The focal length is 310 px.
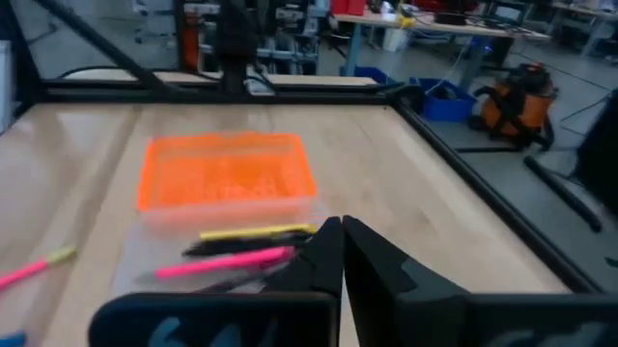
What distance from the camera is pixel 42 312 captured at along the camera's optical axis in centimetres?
27.6

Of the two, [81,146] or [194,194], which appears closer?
[194,194]

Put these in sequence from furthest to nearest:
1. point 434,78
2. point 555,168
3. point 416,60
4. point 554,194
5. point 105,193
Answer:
point 416,60
point 434,78
point 555,168
point 554,194
point 105,193

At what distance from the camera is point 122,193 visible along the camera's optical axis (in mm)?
408

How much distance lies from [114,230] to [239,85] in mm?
385

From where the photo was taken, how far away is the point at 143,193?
386 millimetres

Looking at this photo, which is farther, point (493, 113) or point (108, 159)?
point (493, 113)

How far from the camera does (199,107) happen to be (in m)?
0.63

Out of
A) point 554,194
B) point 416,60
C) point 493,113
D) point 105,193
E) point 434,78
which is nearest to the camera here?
point 105,193

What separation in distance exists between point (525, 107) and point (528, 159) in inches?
16.25

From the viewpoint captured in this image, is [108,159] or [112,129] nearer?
[108,159]

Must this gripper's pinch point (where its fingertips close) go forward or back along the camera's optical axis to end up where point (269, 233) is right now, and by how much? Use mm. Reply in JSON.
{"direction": "forward", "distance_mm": 257}

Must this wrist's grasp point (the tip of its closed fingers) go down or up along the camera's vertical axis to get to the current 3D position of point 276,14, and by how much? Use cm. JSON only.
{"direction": "up", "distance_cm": 26.7}

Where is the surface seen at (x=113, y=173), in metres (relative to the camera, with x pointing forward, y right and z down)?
(0.439, -0.279, -0.003)

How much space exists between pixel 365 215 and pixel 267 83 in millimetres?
394

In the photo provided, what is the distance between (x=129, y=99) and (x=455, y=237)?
621 mm

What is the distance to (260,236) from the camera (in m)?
0.36

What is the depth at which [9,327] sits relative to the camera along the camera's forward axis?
0.869 feet

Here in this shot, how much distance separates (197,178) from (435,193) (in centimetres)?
35.6

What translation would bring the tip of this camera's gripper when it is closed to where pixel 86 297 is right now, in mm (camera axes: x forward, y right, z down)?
(183, -222, 97)

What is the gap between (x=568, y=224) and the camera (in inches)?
73.21

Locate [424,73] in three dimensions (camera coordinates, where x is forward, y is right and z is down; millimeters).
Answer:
(3399, 1244, -1111)

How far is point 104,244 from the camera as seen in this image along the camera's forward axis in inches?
13.46

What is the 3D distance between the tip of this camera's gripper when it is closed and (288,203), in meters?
0.30

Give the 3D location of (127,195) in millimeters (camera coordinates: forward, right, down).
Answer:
(406, -239, 26)

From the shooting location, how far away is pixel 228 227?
0.38 metres

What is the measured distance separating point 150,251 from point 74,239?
0.283ft
